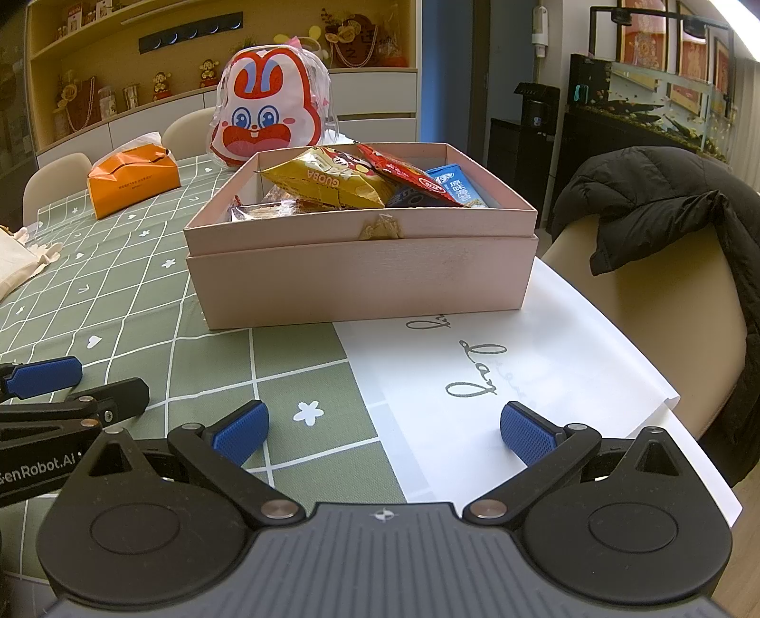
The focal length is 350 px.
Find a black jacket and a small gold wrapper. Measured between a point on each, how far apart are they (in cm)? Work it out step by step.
Black jacket: pixel (665, 209), depth ~ 34.5 cm
Small gold wrapper: pixel (380, 227), depth ~ 17.5 cm
Offset across the image ~ 39.2 cm
Depth offset = 34.5 - 17.5 = 17.0 cm
Distance = sqrt(offset across the image**2 + depth offset**2) = sqrt(39.2**2 + 17.0**2) = 42.7 cm
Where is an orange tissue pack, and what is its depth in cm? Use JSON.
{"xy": [136, 183], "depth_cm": 41.4}
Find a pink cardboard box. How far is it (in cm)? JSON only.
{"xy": [361, 281], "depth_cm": 19.2}
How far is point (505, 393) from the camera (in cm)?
16.4
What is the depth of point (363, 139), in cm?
127.6
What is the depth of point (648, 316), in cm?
40.2
